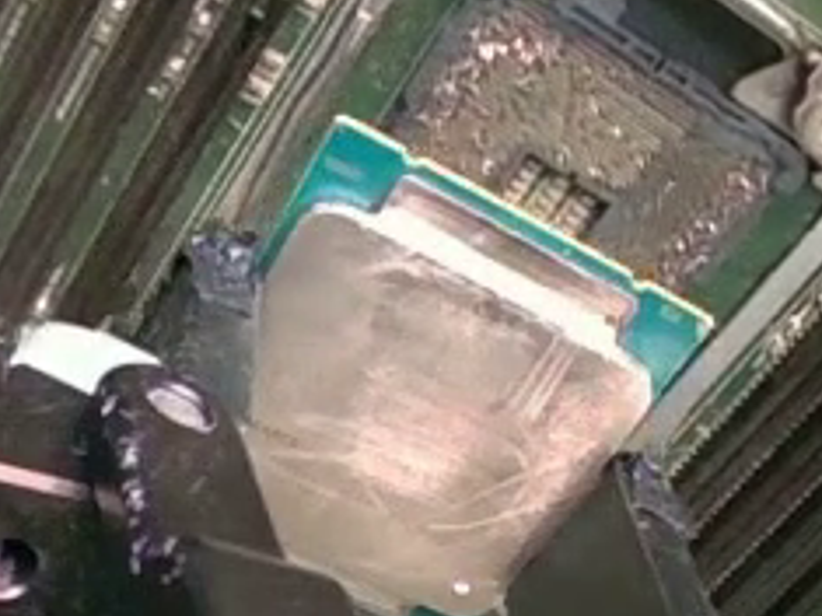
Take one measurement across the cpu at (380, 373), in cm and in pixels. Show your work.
True size ≈ 4.0 cm
Edges: (258, 305), (582, 485)
Size in pixels = √((582 − 258)² + (485 − 305)²) = 371 px
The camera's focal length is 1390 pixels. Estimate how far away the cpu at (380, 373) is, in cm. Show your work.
Depth = focal length × true size / size in pixels = 1390 × 4.0 / 371 = 15.0 cm
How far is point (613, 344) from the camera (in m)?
0.142
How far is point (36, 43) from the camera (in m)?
0.176
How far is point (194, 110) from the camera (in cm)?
18.3
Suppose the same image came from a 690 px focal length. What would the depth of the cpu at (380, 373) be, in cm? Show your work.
Depth = focal length × true size / size in pixels = 690 × 4.0 / 371 = 7.4 cm
